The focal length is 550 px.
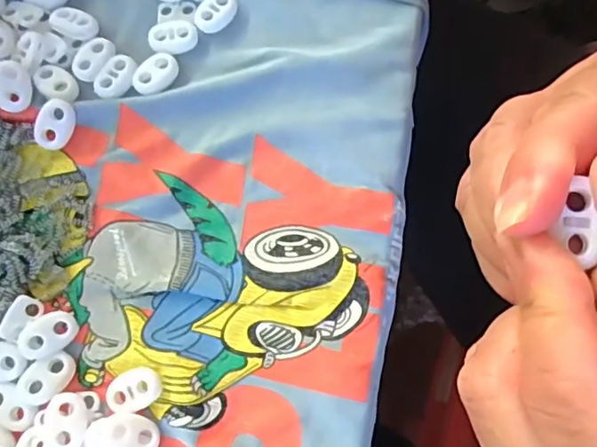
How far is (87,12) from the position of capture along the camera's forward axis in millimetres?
263

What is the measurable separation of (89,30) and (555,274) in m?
0.225

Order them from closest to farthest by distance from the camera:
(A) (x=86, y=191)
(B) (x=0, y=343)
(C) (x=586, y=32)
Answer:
(B) (x=0, y=343) < (A) (x=86, y=191) < (C) (x=586, y=32)

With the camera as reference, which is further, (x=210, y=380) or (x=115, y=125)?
(x=115, y=125)

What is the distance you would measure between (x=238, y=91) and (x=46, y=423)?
0.155 meters

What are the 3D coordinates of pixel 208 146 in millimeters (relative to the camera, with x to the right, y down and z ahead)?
(-39, -34, 241)

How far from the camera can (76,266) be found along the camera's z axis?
0.230 meters

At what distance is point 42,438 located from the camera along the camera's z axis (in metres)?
0.205

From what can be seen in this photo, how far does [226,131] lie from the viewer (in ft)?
0.795

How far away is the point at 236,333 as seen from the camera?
0.223 meters

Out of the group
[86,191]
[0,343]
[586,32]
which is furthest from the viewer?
[586,32]

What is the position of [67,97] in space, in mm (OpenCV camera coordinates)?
(-102, -56, 244)

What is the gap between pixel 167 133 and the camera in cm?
24.5

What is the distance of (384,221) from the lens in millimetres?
232

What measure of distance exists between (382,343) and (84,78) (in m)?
0.176

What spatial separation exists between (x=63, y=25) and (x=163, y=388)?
0.556 feet

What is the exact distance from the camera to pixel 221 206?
0.777ft

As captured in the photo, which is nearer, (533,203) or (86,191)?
(533,203)

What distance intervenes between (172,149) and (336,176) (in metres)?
0.073

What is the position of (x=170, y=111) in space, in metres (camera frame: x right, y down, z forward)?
(-0.057, -0.050, 0.245)

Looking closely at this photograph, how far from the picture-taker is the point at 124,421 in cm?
20.7

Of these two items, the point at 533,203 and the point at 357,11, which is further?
the point at 357,11

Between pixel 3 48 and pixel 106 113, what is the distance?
0.056 meters
